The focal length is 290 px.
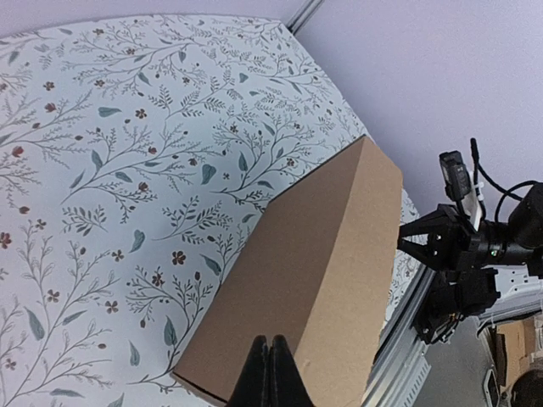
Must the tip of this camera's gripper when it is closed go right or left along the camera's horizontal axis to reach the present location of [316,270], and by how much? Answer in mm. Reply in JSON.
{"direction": "right", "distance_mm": 31}

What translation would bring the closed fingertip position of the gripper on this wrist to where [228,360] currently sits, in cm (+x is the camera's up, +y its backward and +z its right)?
(-6.3, -9.1, -2.9)

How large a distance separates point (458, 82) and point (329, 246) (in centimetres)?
58.6

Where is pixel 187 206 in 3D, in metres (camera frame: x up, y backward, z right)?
(-0.009, -0.341, -0.099)

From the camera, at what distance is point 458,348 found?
53.2 centimetres

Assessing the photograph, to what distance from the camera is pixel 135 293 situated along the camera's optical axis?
0.268 meters

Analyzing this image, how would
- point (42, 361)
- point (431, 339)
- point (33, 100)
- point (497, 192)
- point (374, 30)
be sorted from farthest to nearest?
point (374, 30), point (497, 192), point (431, 339), point (33, 100), point (42, 361)

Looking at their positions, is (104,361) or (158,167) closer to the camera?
(104,361)

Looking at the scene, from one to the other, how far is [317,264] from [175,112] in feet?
1.014

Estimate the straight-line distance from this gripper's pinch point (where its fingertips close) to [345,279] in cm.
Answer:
9.7

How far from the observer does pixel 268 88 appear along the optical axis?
521 millimetres

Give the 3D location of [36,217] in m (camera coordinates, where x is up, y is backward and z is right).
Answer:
(-0.019, -0.237, -0.245)

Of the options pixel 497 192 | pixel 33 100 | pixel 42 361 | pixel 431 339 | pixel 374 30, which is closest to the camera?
pixel 42 361

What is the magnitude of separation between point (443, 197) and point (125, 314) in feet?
2.341

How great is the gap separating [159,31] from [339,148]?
1.358ft

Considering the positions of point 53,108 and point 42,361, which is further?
point 53,108

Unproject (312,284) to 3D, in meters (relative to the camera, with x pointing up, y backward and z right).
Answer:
(-0.053, -0.173, 0.027)

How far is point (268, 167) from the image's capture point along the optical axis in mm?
436

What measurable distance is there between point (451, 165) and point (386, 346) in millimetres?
323

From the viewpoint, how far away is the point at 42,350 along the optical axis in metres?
0.191

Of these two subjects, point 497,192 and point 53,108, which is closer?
point 53,108

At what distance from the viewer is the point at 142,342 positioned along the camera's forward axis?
249 mm

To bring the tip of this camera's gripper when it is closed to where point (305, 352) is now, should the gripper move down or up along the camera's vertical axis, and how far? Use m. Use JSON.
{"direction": "down", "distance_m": 0.030}

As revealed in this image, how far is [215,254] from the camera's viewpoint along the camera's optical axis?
33.4 cm

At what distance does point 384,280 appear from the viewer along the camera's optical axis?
0.637 ft

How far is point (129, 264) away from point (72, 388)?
0.146 m

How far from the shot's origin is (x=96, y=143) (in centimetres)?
30.5
